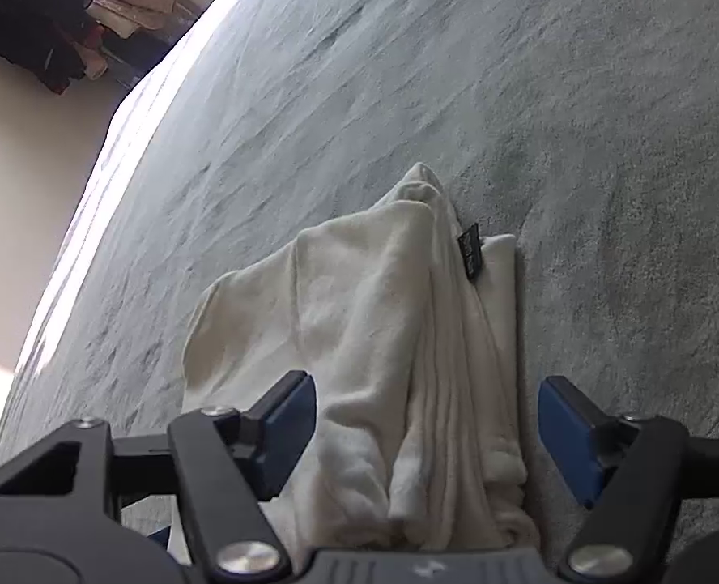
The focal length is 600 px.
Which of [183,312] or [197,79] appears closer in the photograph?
[183,312]

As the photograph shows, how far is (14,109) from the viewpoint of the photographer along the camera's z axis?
2296 mm

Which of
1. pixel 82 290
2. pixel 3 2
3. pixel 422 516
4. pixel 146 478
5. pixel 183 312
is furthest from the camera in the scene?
pixel 3 2

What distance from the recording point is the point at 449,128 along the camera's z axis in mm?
284

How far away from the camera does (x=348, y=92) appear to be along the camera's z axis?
1.356 ft

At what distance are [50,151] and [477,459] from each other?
2.71 metres

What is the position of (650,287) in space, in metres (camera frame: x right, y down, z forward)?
(0.084, 0.000, 0.159)

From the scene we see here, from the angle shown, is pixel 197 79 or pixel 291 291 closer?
pixel 291 291

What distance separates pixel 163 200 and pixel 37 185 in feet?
6.31

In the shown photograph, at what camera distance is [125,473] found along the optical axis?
0.09 meters

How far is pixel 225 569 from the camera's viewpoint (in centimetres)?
6.0

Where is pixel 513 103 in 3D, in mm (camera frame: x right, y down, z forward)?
(67, -83, 250)

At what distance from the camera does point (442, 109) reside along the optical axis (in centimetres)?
29.8

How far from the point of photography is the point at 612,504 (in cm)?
6.8

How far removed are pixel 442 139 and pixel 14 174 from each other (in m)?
2.46

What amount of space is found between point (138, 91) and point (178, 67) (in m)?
0.48

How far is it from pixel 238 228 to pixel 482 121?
25.3 centimetres

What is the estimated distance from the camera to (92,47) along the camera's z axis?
7.779ft

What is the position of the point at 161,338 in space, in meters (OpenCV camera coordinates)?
(-0.170, 0.041, 0.497)

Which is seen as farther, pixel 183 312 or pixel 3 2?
pixel 3 2

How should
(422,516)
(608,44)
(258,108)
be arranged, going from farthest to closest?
(258,108), (608,44), (422,516)

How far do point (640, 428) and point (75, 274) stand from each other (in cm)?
119.7

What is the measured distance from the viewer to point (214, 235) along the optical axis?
502 millimetres
